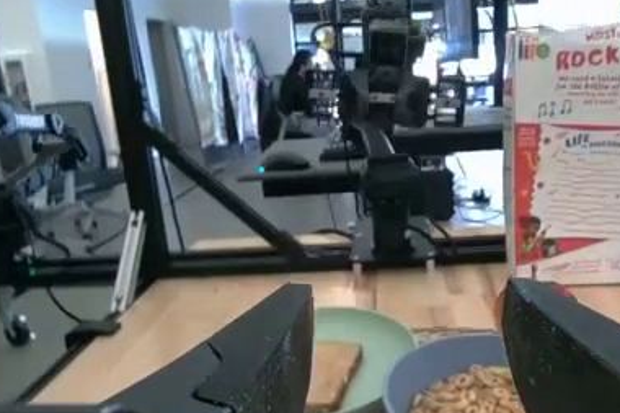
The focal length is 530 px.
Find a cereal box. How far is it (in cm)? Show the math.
Location: (601, 150)
Edge pixels: (597, 26), (597, 283)
Span in pixels = 283 − 26 = 257 px
Actual span ≈ 31.3 cm
Depth = focal length × actual span / span in pixels = 530 × 31.3 / 257 = 64.5 cm
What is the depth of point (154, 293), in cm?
75.1
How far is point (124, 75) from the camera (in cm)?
72.0
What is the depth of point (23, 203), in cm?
82.0
